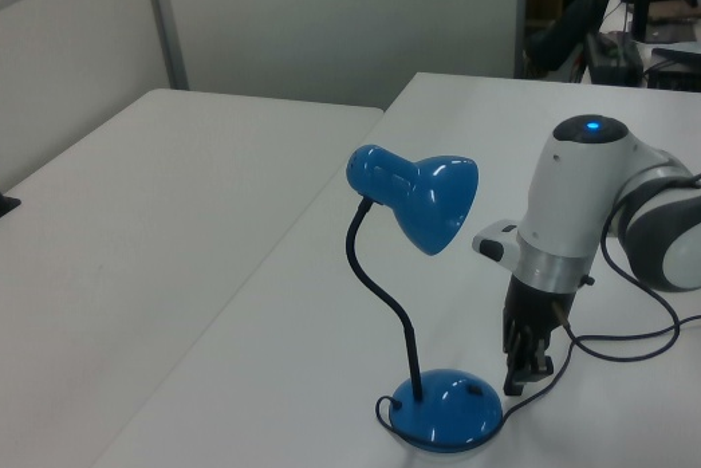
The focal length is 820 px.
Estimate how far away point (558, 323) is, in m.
0.914
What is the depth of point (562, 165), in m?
0.802
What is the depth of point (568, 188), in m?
0.807
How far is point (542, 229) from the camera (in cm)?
84.7
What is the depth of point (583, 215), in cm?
82.0
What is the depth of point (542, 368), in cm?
91.8
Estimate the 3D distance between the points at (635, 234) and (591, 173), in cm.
7.2
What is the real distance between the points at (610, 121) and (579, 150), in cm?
5.4
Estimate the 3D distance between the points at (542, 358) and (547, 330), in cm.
3.4
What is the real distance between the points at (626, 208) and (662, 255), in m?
0.075
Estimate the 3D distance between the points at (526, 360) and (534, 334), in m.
0.055
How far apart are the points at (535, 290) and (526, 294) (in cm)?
1.2
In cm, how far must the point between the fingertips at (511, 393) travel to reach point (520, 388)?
2.5
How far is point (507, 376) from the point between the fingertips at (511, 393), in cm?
3.0
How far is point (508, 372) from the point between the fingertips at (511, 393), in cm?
3.6
